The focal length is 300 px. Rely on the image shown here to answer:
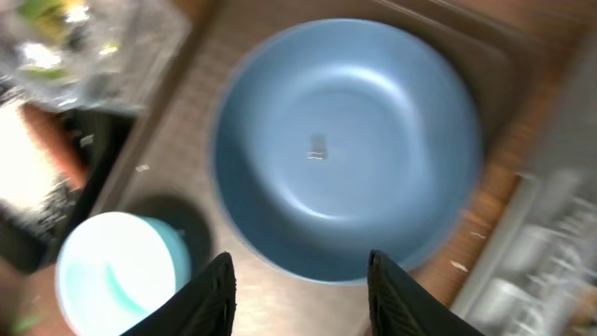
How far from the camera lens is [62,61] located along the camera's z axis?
0.26 metres

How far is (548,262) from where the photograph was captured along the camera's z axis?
0.751 ft

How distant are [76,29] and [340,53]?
0.27m

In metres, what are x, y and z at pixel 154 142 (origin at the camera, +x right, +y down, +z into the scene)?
(-0.149, -0.026, 0.319)

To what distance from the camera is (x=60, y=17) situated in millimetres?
313

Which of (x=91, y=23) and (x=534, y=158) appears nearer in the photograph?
(x=534, y=158)

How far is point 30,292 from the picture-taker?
35.1 centimetres

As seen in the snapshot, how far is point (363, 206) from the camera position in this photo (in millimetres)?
266

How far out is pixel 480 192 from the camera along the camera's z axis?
25.2 cm

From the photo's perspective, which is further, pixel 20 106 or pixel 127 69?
pixel 20 106

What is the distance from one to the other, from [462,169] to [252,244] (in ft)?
0.54

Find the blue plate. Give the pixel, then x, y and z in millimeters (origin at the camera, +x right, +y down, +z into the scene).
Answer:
[345,140], at (45, -23, 272)

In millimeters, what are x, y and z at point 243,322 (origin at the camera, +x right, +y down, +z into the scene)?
(-50, 150, 290)

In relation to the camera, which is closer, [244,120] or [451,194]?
[451,194]

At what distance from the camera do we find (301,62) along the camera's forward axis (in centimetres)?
26.1

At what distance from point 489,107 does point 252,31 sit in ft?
0.75

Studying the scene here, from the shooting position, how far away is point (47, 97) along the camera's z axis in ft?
0.76

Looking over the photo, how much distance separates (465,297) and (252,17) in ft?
1.02
